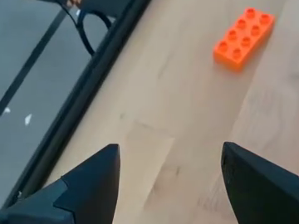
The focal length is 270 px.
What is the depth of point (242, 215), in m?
0.088
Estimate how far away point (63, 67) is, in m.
1.464
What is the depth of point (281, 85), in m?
0.263
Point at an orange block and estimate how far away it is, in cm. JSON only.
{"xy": [244, 37], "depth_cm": 27.4}
